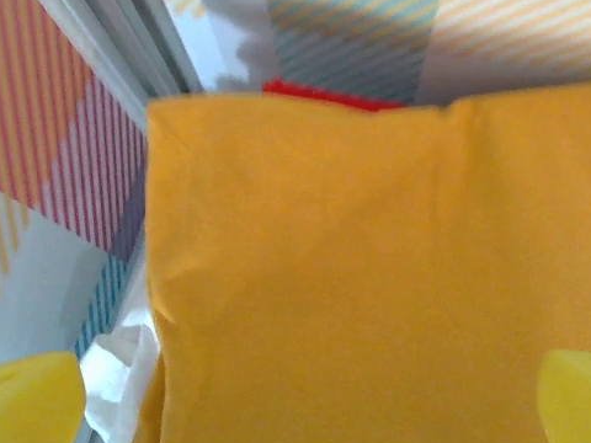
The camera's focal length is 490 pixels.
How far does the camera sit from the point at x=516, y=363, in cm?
19.4

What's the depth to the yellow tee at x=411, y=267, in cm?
20.5

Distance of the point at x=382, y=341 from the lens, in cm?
19.8

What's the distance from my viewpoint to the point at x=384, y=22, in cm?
24.1

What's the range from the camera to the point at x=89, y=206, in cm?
29.3

